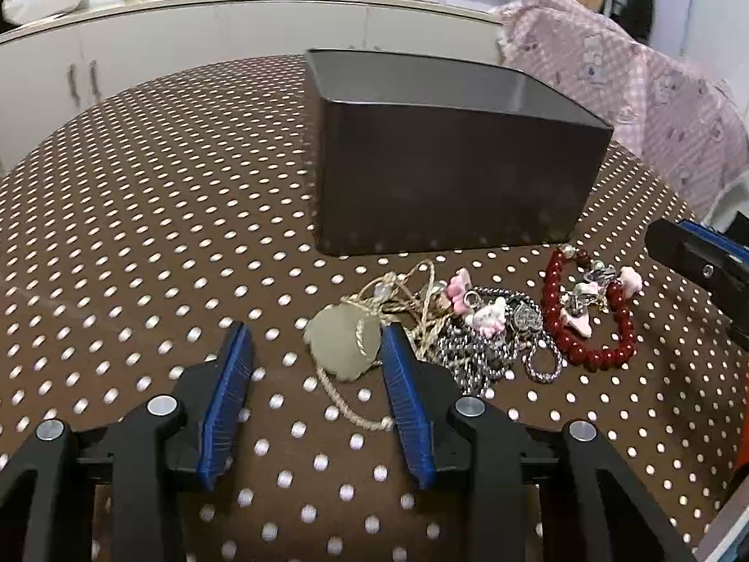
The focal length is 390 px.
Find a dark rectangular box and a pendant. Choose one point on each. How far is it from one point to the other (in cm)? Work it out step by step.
Dark rectangular box: at (421, 152), depth ≈ 13.9 cm
Pendant: at (340, 335), depth ≈ 12.6 cm
Offset across the image ≈ 7.1 cm
Depth offset = 13.9 - 12.6 = 1.3 cm
Distance = √(offset across the image² + depth offset²) = √(7.1² + 1.3²) = 7.2 cm
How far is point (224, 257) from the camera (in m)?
0.161
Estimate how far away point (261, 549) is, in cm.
7.4
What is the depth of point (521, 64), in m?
0.915
